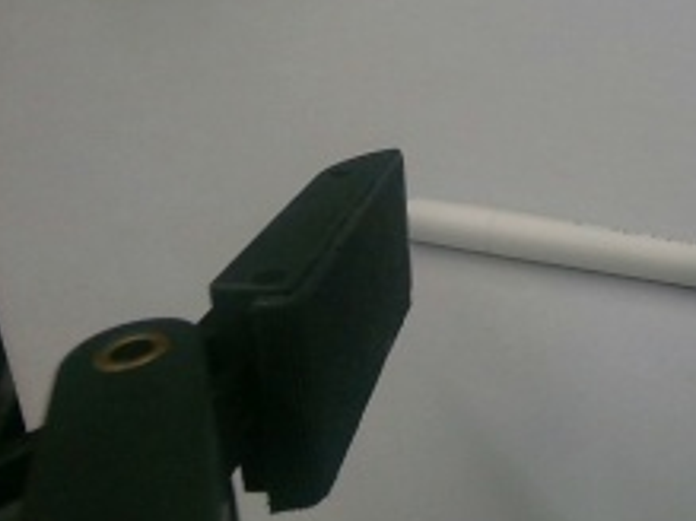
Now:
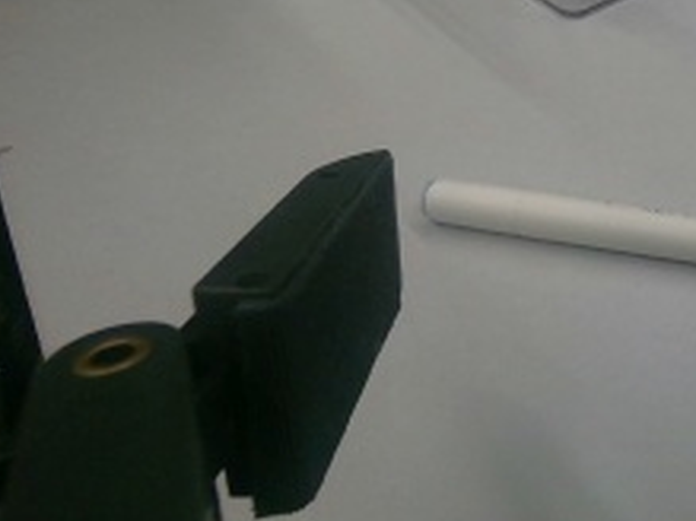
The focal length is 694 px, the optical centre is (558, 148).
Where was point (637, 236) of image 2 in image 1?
[606, 255]
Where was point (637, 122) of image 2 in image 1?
[608, 141]
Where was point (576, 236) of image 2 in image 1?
[548, 254]
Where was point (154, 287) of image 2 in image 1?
[128, 302]
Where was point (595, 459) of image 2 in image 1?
[563, 472]
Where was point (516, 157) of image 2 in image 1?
[490, 175]
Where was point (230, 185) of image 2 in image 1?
[205, 200]
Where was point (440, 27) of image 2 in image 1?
[416, 43]
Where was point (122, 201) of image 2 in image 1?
[95, 215]
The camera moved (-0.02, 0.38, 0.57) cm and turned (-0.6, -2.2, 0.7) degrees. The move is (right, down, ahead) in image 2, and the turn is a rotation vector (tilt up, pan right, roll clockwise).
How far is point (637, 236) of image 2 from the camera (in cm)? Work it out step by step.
Match in image 1: (606, 255)
Lens distortion: small
Without the rotation = (606, 255) rotated by (0.6, 2.2, -0.7) degrees = (634, 247)
Parallax in y = 247 - 236 = 11 px
Pixels from centre = 247 - 148 = 99 px
Depth = (focal length · move down - pixels from centre · move ahead) / parallax = (694 · 0.38 - 99 · 0.57) / 11 = (263.72 - 56.43) / 11 = 207.29 / 11 = 18.8 cm
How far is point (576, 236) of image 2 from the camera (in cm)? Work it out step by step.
Match in image 1: (548, 254)
Lens distortion: small
Without the rotation = (548, 254) rotated by (0.6, 2.2, -0.7) degrees = (576, 247)
Parallax in y = 247 - 236 = 11 px
Pixels from centre = 247 - 148 = 99 px
Depth = (focal length · move down - pixels from centre · move ahead) / parallax = (694 · 0.38 - 99 · 0.57) / 11 = (263.72 - 56.43) / 11 = 207.29 / 11 = 18.8 cm
